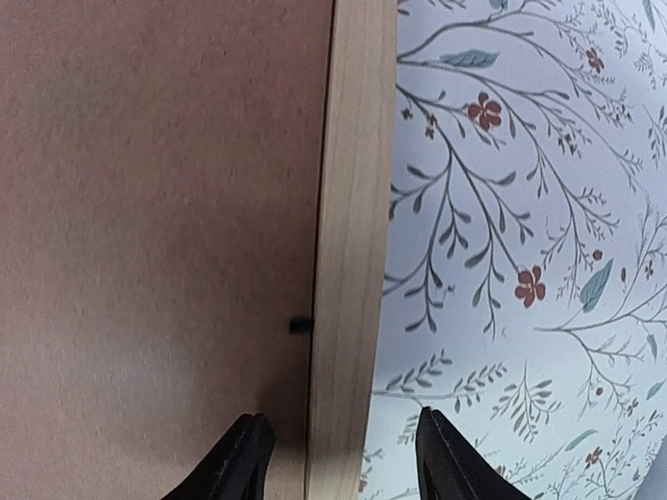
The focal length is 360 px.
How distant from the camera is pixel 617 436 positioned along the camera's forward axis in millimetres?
174

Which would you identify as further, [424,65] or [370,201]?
[424,65]

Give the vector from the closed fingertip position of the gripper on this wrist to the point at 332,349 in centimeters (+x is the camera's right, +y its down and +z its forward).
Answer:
(-0.2, -2.5, 0.1)

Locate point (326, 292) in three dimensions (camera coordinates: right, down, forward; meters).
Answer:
(-0.002, 0.011, 0.092)

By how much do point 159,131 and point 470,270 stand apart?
116 millimetres

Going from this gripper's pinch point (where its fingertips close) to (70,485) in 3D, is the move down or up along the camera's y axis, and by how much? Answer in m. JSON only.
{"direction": "down", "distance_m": 0.038}

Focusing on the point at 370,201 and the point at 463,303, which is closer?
the point at 370,201

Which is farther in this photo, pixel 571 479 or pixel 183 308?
pixel 571 479

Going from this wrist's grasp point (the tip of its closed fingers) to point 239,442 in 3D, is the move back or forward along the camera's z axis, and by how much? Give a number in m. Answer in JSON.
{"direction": "back", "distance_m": 0.017}

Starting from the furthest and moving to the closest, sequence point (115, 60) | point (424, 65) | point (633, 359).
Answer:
point (633, 359) > point (424, 65) > point (115, 60)

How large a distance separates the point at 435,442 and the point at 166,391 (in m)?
0.08

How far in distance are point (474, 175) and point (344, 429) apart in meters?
0.10

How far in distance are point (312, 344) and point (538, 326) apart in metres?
0.11

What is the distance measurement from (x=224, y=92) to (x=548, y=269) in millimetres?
144

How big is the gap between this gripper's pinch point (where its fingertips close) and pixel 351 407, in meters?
0.008

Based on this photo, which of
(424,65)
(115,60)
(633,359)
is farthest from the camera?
(633,359)

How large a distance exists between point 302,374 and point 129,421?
59 millimetres

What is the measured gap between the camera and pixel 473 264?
13.0 cm

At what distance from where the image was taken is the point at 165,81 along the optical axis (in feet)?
0.28

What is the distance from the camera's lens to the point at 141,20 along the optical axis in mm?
80

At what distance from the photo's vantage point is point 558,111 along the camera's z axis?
13.1 cm

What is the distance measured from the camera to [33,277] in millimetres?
81

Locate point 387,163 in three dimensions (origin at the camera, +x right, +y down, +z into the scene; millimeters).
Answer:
(14, -22, 92)

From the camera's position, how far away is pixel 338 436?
0.10m

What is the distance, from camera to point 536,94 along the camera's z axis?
12.8 centimetres

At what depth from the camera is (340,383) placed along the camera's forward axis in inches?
3.77

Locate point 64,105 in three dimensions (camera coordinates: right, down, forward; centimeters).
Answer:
(-8.0, -4.2, 7.8)
